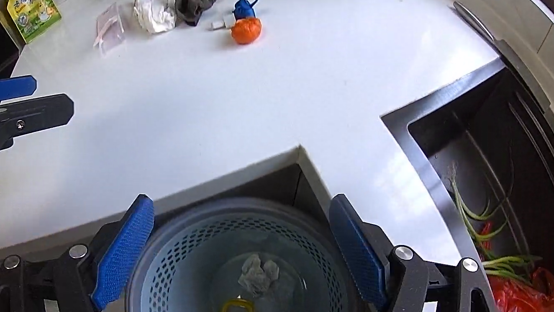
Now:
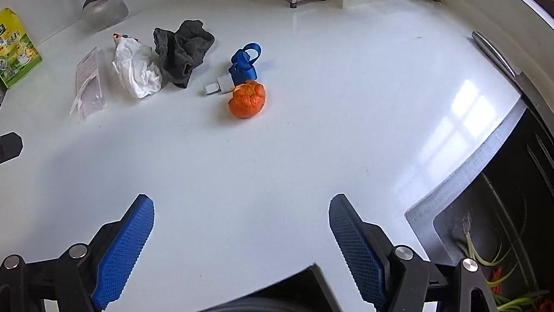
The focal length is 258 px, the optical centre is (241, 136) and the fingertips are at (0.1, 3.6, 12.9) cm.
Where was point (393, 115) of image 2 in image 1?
[371, 49]
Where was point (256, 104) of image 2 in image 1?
[253, 31]
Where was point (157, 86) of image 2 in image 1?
[171, 24]
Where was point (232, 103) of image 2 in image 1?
[233, 30]
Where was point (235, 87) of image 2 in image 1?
[237, 21]
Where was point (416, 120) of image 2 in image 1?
[393, 55]
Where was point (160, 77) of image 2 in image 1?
[174, 17]
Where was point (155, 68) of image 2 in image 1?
[170, 10]
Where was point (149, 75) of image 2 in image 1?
[166, 15]
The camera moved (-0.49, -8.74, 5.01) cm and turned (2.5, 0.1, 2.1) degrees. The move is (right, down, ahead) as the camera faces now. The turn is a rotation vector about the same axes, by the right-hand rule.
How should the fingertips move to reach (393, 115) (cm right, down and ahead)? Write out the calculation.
Match in image 1: (371, 49)
Lens distortion: too large to triangulate
Depth by eye ≈ 25.9 cm
Right of the camera ≈ 17.4 cm
Down from the camera ≈ -2.4 cm
Offset = (right, down, depth) − fingertips = (17.4, -2.4, 25.9) − (0.1, 3.6, 12.9) = (17.3, -6.0, 13.0) cm
If I closed now, would that point be between the fingertips? no
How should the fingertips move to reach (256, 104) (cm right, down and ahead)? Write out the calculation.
Match in image 1: (253, 31)
Lens distortion: too large to triangulate
Depth by eye ≈ 26.3 cm
Right of the camera = (x − centre x) × depth / focal length = (256 − 241) × 26.3 / 258 = 1.5 cm
Down from the camera = (y − centre y) × depth / focal length = (104 − 136) × 26.3 / 258 = -3.3 cm
Offset = (right, down, depth) − fingertips = (1.5, -3.3, 26.3) − (0.1, 3.6, 12.9) = (1.4, -6.9, 13.4) cm
If I closed now, would that point be between the fingertips? no
